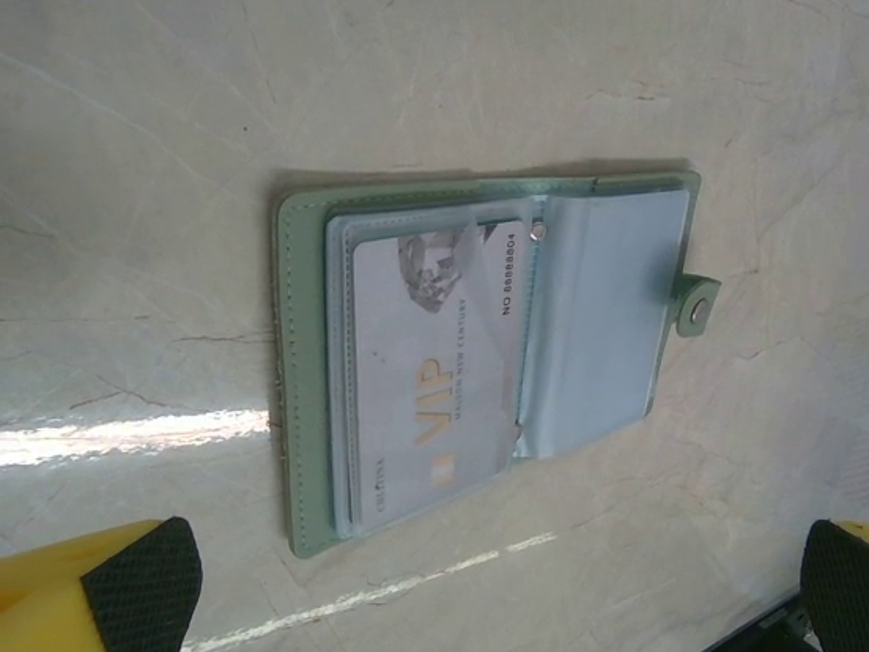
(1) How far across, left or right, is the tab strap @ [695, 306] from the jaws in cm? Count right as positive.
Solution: 7.1
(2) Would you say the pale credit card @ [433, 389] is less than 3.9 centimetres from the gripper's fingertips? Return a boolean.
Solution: False
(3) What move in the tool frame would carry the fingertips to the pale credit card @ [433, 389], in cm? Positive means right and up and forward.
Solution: [-1.8, -2.3, 8.2]
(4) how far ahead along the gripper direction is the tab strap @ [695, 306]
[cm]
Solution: 13.1
